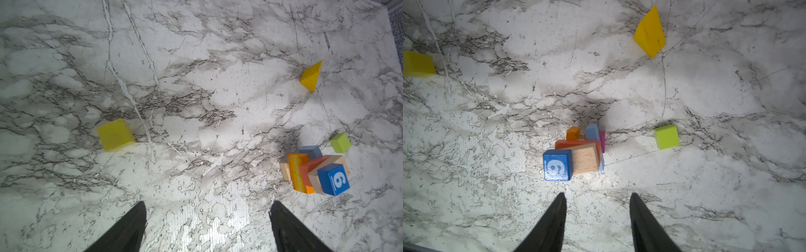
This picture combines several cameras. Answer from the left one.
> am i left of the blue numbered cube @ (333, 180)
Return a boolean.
true
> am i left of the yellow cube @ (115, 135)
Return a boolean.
false
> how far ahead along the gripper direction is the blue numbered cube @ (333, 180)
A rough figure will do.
about 3 inches
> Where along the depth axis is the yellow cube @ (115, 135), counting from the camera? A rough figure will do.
about 7 inches
